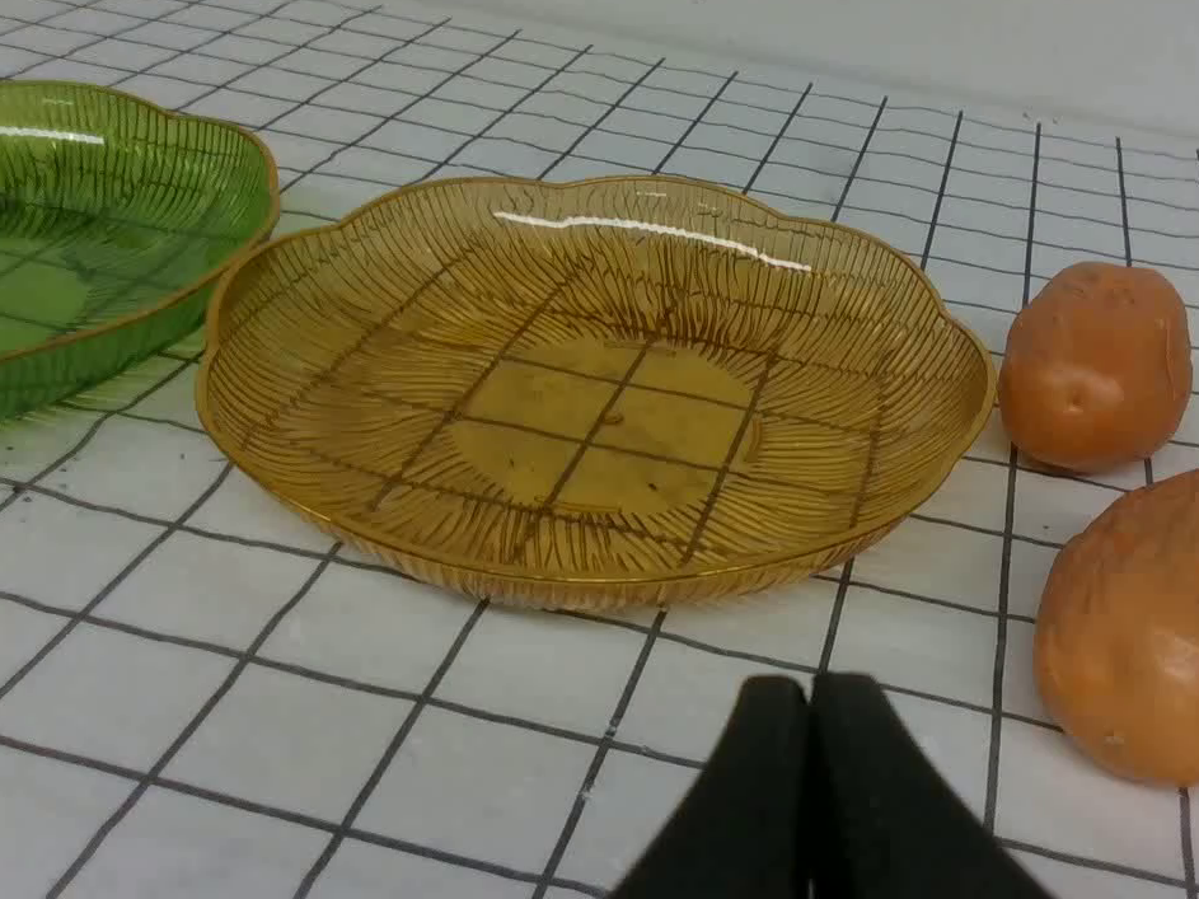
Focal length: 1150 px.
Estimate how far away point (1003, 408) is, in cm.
40.0
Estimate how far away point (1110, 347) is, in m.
0.375
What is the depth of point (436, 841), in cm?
26.2
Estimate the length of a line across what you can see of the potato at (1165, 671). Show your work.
Physical size ~ 8.2 cm
Opposite edges: (1155, 783), (1183, 474)
Size in pixels = sqrt((1183 - 1155)**2 + (783 - 474)**2) = 310 px
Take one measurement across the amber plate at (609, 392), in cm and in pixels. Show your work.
Physical size ~ 23.6 cm
Opposite edges: (197, 396), (993, 389)
Size in pixels = sqrt((993 - 197)**2 + (396 - 389)**2) = 796 px
